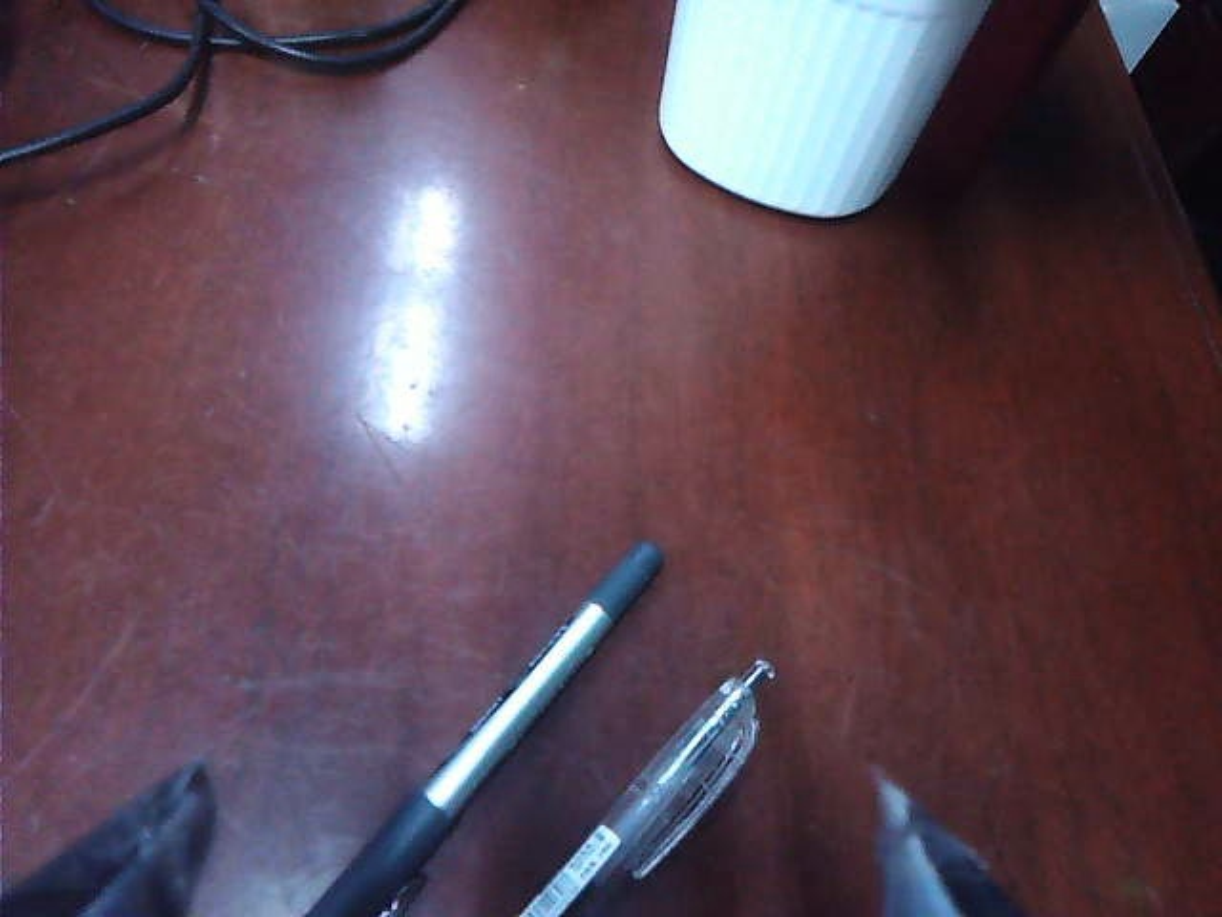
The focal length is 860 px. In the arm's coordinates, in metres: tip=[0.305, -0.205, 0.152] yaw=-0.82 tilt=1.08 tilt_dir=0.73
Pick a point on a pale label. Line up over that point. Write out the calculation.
Pale label: pixel (575, 872)
Spot straight below the gripper: (554, 913)
Offset right in the image ≈ 0.003 m
Offset up in the image ≈ 0.008 m
Image right, in the arm's axes = (cos(yaw), sin(yaw)) = (cos(-0.82), sin(-0.82)) = (0.682, -0.731)
Image up, in the arm's axes = (-sin(yaw), cos(yaw)) = (0.731, 0.682)
Move = offset right × image right + offset up × image up = 0.003 × (0.682, -0.731) + 0.008 × (0.731, 0.682) = (0.008, 0.003) m
New position = tip + move = (0.305, -0.205) + (0.008, 0.003) = (0.313, -0.202) m
Distance to move = √(0.008² + 0.003²) = 0.009 m
Lined up to begin with (within 0.02 m)? 0.009 < 0.02, so yes
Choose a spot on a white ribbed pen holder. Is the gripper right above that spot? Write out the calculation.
White ribbed pen holder: pixel (814, 106)
Spot straight below the gripper: (554, 913)
Offset right in the image ≈ 0.063 m
Offset up in the image ≈ 0.209 m
Image right, in the arm's axes = (cos(yaw), sin(yaw)) = (cos(-0.82), sin(-0.82)) = (0.682, -0.731)
Image up, in the arm's axes = (-sin(yaw), cos(yaw)) = (0.731, 0.682)
Move = offset right × image right + offset up × image up = 0.063 × (0.682, -0.731) + 0.209 × (0.731, 0.682) = (0.196, 0.096) m
New position = tip + move = (0.305, -0.205) + (0.196, 0.096) = (0.501, -0.109) m
Distance to move = √(0.196² + 0.096²) = 0.218 m
Lined up (within 0.02 m)? 0.218 ≥ 0.02, so no
